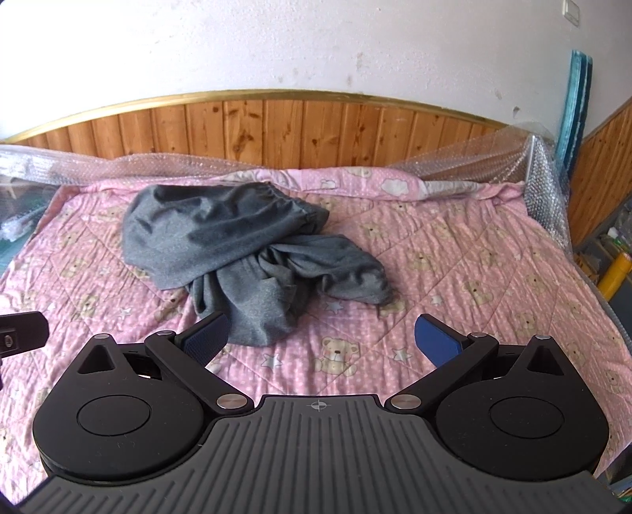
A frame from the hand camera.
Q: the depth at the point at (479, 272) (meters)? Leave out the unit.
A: 0.55
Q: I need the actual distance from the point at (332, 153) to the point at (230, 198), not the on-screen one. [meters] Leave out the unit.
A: 0.26
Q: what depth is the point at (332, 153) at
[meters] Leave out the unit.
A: 0.60
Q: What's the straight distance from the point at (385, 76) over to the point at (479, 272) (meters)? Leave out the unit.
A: 0.44
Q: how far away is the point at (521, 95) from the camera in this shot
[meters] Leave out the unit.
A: 0.47
